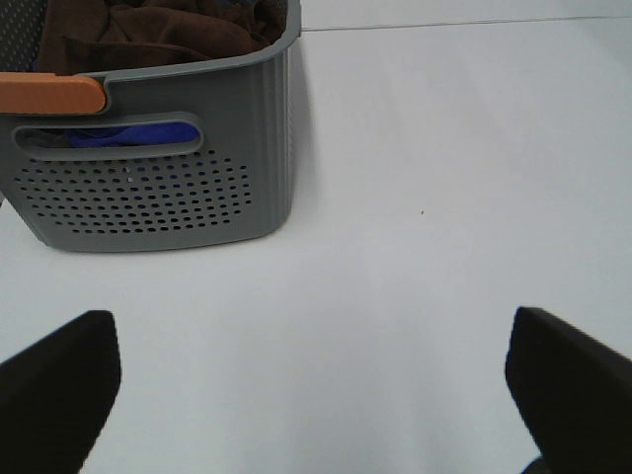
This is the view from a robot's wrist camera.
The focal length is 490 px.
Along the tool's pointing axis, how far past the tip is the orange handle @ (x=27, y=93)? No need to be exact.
199 millimetres more.
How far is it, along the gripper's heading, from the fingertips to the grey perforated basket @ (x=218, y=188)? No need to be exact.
About 266 millimetres along the axis.
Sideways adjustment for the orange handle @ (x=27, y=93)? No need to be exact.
About 167 millimetres to the left, I think.
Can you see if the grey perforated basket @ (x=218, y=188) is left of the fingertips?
Yes
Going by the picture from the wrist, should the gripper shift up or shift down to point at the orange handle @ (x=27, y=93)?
Looks like up.
